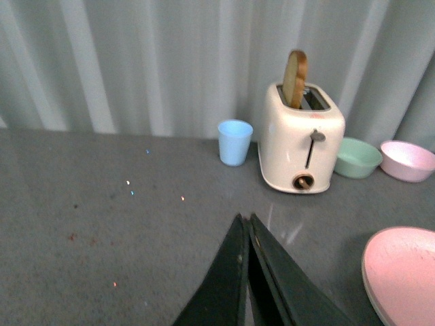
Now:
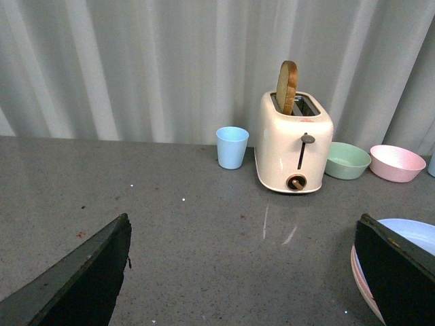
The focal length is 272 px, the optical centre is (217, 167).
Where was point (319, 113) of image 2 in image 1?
[328, 107]
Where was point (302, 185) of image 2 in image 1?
[309, 185]
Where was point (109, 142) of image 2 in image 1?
[105, 136]
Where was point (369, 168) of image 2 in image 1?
[380, 166]
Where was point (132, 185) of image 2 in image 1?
[128, 183]
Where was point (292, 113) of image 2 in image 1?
[300, 107]
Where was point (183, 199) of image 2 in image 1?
[183, 198]
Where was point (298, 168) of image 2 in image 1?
[306, 167]
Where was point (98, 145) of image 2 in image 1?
[93, 138]
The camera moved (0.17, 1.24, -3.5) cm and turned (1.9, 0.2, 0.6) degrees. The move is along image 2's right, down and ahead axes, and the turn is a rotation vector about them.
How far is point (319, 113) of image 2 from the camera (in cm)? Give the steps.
Same point in image 1: (328, 107)
Lens distortion: small
Corrected for the turn = (328, 107) rotated by (-1.9, -0.2, -0.6) degrees = (326, 115)
Parallax in x = 326 − 319 = 7 px, too small to triangulate
Estimated depth ≈ 54.8 cm
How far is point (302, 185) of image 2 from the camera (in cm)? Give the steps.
Same point in image 1: (309, 185)
Lens distortion: small
Corrected for the turn = (309, 185) rotated by (-1.9, -0.2, -0.6) degrees = (308, 193)
Parallax in y = 193 − 185 = 8 px, too small to triangulate
Estimated depth ≈ 54.2 cm
